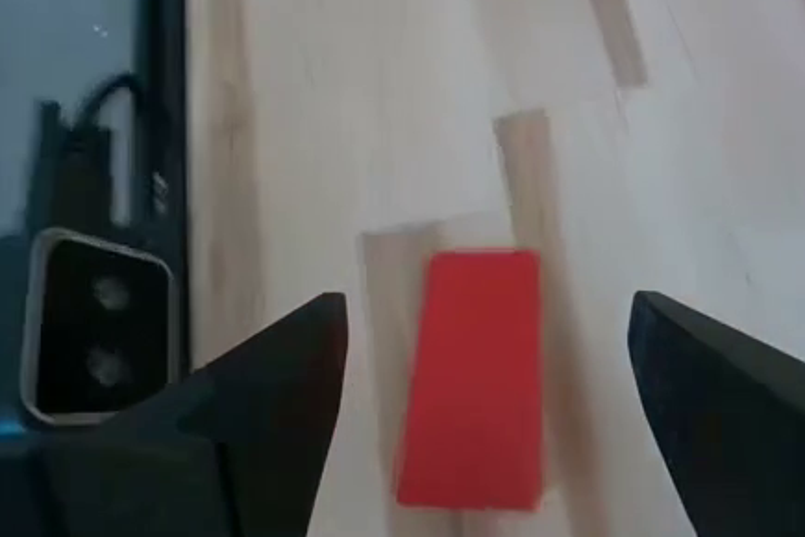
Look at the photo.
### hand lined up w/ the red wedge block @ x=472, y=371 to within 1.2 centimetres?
No.

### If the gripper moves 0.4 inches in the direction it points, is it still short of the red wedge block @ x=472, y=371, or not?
Yes.

